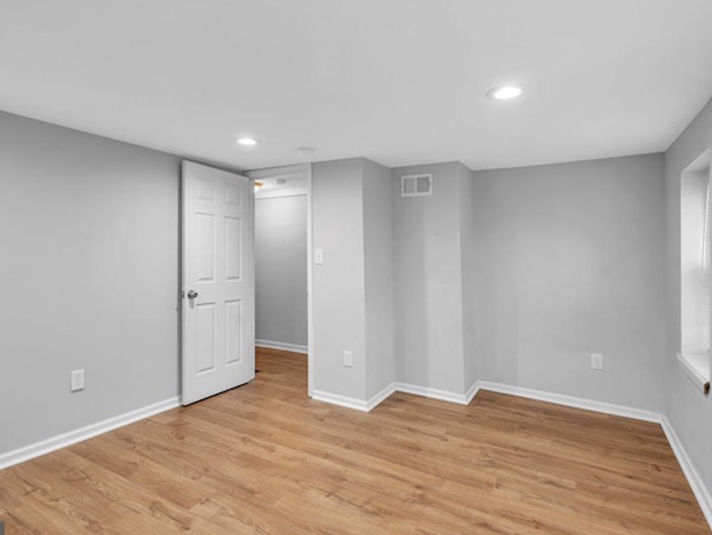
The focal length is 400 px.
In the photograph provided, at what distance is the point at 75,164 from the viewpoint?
272 cm

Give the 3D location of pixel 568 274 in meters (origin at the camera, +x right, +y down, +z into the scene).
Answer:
(1.89, 0.06, 3.65)

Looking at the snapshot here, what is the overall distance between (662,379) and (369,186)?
285 cm

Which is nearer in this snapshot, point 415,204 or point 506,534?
point 506,534

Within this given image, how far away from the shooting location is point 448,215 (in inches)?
145

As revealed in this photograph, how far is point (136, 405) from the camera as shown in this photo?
3155 millimetres

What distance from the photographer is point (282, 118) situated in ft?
8.01

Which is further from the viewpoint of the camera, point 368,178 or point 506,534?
point 368,178

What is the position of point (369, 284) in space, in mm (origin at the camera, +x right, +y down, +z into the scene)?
(115, 147, 3574)

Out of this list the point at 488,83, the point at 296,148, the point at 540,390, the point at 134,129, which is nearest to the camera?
the point at 488,83

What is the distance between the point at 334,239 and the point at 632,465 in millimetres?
2653

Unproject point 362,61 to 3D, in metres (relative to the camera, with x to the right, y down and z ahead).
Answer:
(0.03, -0.88, 1.73)

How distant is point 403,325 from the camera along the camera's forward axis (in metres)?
3.94

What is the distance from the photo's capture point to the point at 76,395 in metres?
2.76

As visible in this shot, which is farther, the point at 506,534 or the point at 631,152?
the point at 631,152

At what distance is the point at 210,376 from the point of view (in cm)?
370

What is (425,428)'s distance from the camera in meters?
3.13

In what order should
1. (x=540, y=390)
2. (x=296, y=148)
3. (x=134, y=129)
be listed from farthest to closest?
(x=540, y=390)
(x=296, y=148)
(x=134, y=129)

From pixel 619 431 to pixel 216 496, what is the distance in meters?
2.92

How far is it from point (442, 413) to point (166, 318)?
2.46m

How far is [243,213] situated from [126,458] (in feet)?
7.62

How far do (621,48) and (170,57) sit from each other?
1.85 m

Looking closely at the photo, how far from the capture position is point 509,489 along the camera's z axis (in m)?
2.33
